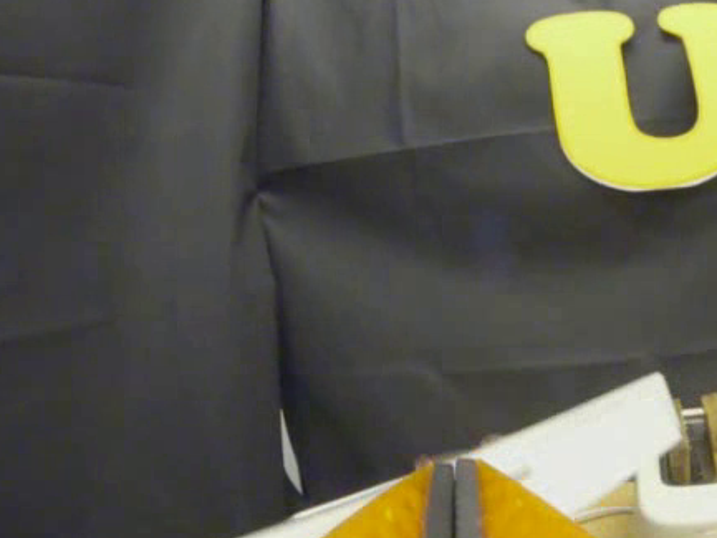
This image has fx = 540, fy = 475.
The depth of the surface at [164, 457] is 31 in.
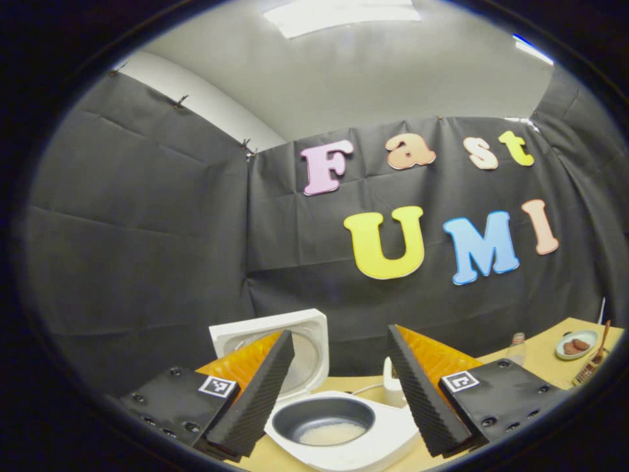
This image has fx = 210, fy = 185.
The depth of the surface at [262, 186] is 47 in.
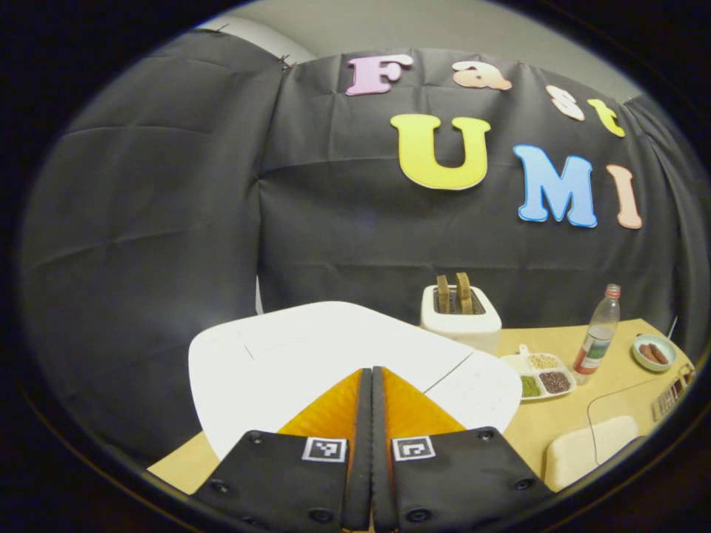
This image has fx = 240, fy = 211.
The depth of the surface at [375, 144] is 29 in.
